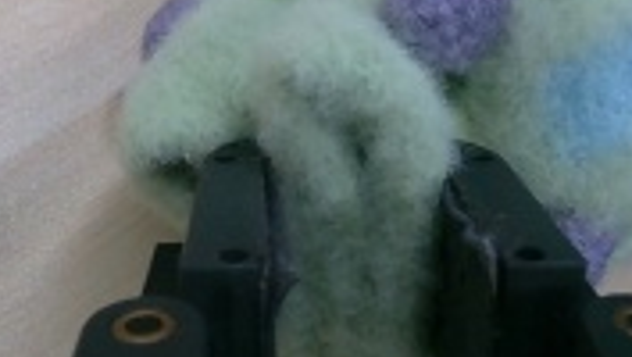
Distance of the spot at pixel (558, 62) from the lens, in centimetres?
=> 8.9 cm
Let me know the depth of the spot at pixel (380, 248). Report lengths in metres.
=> 0.086 m
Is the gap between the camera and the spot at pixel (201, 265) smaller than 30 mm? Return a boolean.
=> false
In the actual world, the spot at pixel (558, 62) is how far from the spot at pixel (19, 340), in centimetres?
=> 8.3 cm
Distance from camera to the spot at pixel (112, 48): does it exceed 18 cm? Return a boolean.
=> false
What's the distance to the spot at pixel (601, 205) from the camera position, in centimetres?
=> 9.6 cm
